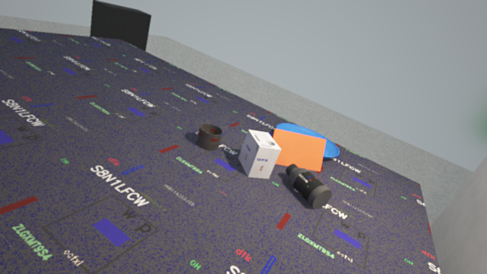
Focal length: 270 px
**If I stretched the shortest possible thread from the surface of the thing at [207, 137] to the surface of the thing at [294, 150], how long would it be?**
12.8 cm.

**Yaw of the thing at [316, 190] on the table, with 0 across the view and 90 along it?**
60°.

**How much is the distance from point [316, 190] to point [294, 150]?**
17.4 cm.

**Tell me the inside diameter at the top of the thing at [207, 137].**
5.5 cm.

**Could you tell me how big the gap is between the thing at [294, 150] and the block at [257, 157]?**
3.0 cm.

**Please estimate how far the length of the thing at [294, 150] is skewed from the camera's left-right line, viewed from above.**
12°.

